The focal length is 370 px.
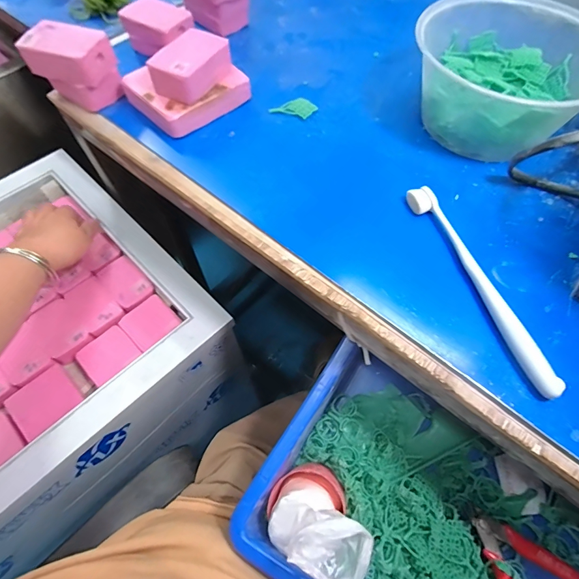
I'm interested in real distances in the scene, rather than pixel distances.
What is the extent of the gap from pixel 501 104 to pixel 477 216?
86 mm

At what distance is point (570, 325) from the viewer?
260mm

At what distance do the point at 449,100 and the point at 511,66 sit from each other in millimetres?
101

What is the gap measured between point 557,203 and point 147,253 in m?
0.46

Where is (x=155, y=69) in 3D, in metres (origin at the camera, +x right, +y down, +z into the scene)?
(-0.119, -0.196, 0.336)

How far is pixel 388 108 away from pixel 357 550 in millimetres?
401

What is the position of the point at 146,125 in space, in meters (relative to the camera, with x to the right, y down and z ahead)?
(-0.145, -0.167, 0.383)

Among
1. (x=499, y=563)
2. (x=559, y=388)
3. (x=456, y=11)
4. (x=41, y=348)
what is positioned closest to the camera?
(x=559, y=388)

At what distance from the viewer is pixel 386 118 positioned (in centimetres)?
37.5

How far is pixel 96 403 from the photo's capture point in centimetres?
39.1

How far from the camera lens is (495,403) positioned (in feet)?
0.77

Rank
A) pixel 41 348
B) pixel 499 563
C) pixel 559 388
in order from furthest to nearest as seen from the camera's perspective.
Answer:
1. pixel 41 348
2. pixel 499 563
3. pixel 559 388

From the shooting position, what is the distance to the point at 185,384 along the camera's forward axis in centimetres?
46.9

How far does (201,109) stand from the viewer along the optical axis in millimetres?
355

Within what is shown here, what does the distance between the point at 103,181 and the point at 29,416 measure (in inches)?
12.26

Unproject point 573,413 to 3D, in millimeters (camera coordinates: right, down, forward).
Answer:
(180, 78, 228)

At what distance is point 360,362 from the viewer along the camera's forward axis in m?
0.38

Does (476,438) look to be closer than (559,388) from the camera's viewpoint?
No

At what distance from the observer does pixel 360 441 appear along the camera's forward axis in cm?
35.0

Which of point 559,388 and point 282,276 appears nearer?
point 559,388

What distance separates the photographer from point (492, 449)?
33.5 centimetres

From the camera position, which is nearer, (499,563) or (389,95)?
(499,563)

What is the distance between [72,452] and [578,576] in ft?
1.50
